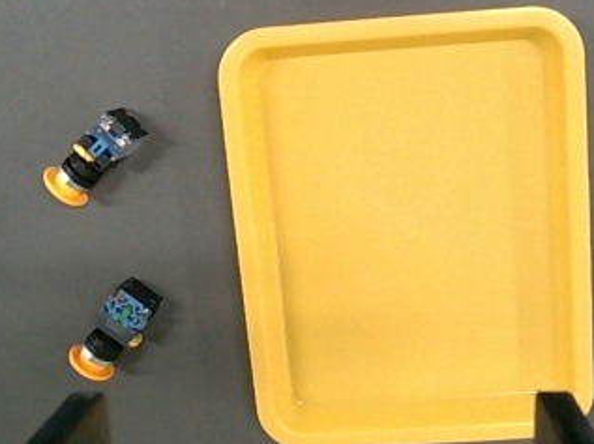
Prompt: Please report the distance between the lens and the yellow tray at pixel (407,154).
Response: It's about 56.4 cm away.

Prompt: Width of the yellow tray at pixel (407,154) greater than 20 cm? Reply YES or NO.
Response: YES

